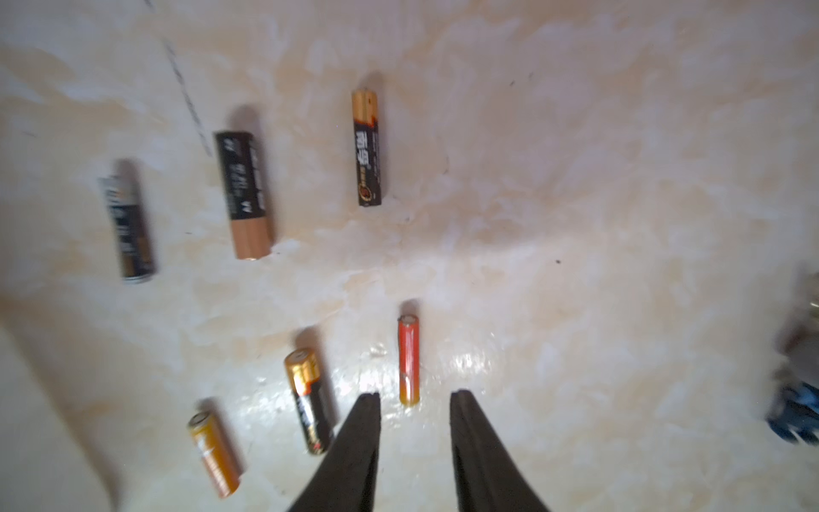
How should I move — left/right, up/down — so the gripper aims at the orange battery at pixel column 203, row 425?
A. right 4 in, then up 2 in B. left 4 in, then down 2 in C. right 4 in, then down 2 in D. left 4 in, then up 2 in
B. left 4 in, then down 2 in

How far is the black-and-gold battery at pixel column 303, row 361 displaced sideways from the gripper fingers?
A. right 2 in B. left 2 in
B. left 2 in

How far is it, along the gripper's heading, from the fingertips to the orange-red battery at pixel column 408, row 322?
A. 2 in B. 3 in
A. 2 in

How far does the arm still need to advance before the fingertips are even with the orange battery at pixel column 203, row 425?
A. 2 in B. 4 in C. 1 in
C. 1 in

